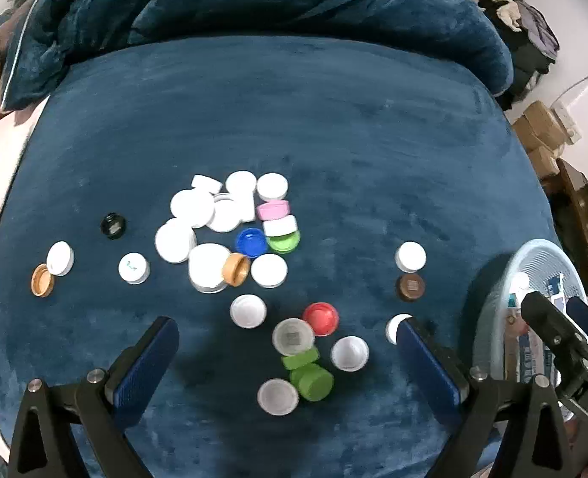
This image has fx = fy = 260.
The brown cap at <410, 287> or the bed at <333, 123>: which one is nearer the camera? The brown cap is nearer.
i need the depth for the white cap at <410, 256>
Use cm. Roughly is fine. It's roughly 25cm from the lens.
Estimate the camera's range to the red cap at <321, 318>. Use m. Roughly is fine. Roughly 0.22m from the viewpoint.
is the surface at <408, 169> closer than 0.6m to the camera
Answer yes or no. yes
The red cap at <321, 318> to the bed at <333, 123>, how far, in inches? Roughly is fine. About 9in.
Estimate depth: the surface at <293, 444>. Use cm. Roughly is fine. 18cm or so.
